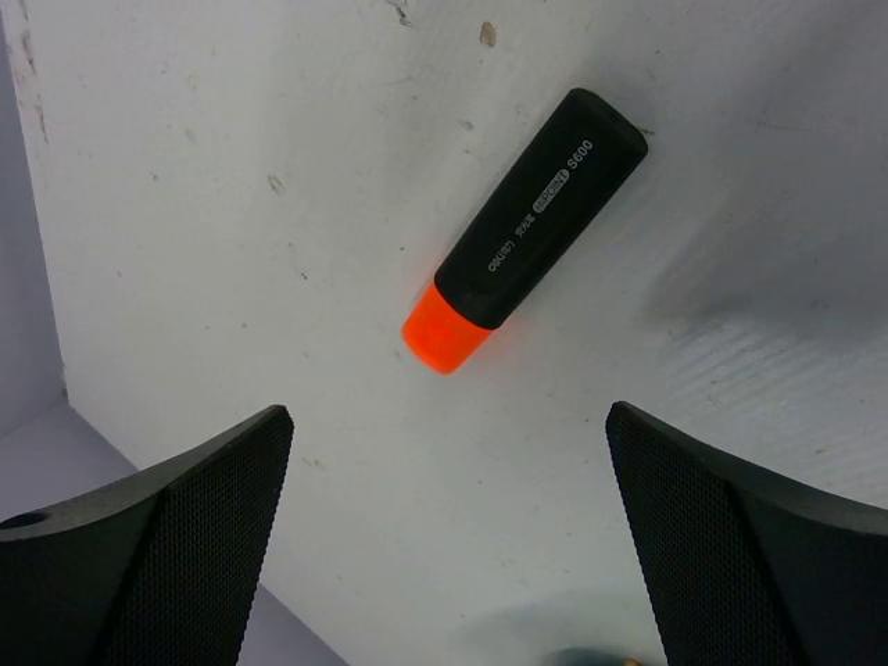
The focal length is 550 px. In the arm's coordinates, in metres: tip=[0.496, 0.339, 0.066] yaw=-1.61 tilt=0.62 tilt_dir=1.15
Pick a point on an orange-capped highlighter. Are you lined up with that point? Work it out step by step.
Orange-capped highlighter: pixel (587, 149)
Where the gripper would land if it went straight down: (533, 319)
Offset right in the picture ≈ 0.015 m
Offset up in the picture ≈ 0.063 m
Picture right, in the arm's axes = (cos(yaw), sin(yaw)) = (cos(-1.61), sin(-1.61)) = (-0.039, -0.999)
Picture up, in the arm's axes = (-sin(yaw), cos(yaw)) = (0.999, -0.039)
Move = offset right × picture right + offset up × picture up = 0.015 × (-0.039, -0.999) + 0.063 × (0.999, -0.039) = (0.062, -0.017) m
New position = tip + move = (0.496, 0.339) + (0.062, -0.017) = (0.558, 0.322) m
Length of the move = √(0.062² + (-0.017)²) = 0.064 m
Lined up (within 0.02 m)? 0.064 ≥ 0.02, so no
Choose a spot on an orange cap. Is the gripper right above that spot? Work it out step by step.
Orange cap: pixel (436, 332)
Where the gripper would land if it went straight down: (533, 319)
Offset right in the picture ≈ -0.027 m
Offset up in the picture ≈ -0.005 m
Picture right, in the arm's axes = (cos(yaw), sin(yaw)) = (cos(-1.61), sin(-1.61)) = (-0.039, -0.999)
Picture up, in the arm's axes = (-sin(yaw), cos(yaw)) = (0.999, -0.039)
Move = offset right × picture right + offset up × picture up = -0.027 × (-0.039, -0.999) + (-0.005) × (0.999, -0.039) = (-0.004, 0.027) m
New position = tip + move = (0.496, 0.339) + (-0.004, 0.027) = (0.492, 0.366) m
Length of the move = √((-0.004)² + 0.027²) = 0.027 m
Lined up (within 0.02 m)? 0.027 ≥ 0.02, so no
